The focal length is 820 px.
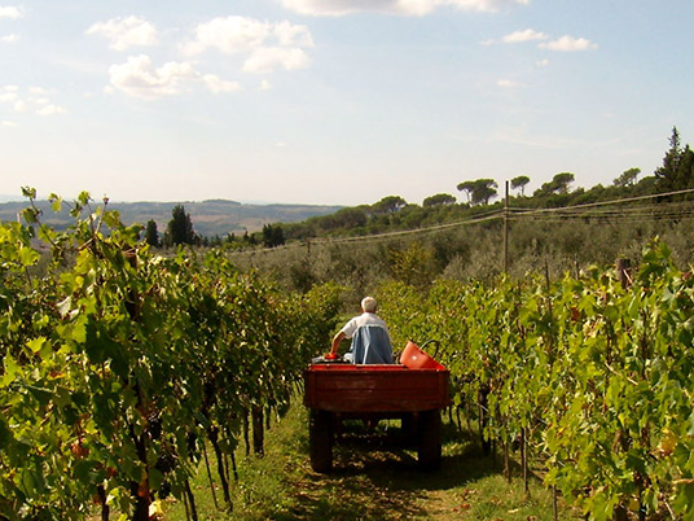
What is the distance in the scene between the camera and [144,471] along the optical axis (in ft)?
12.2

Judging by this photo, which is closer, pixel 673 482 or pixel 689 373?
pixel 673 482

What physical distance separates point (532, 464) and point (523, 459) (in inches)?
51.4

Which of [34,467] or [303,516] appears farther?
[303,516]

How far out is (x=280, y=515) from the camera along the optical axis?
634 cm

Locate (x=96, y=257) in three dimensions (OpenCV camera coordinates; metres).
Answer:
(-1.08, -0.01, 3.58)

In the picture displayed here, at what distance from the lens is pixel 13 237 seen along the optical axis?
2984 millimetres

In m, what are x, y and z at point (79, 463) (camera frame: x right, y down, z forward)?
(-1.07, 0.81, 3.32)

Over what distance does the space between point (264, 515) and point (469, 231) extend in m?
35.7

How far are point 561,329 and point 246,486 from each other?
10.9 feet

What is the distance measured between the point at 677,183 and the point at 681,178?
297mm

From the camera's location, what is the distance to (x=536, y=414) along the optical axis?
674 centimetres

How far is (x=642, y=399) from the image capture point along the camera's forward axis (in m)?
4.00

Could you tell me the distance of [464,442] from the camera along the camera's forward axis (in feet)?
30.7

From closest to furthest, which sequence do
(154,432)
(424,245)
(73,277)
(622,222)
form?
(73,277), (154,432), (622,222), (424,245)

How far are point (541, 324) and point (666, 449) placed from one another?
2122mm

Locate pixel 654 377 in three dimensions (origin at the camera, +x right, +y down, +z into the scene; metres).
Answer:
(1.43, 0.55, 3.80)

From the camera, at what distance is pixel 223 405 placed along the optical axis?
21.1 ft

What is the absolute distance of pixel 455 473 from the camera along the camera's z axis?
308 inches

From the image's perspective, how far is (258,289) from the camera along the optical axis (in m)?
8.54

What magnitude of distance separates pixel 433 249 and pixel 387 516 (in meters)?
32.0

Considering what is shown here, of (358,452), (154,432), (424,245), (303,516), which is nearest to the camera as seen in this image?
(154,432)
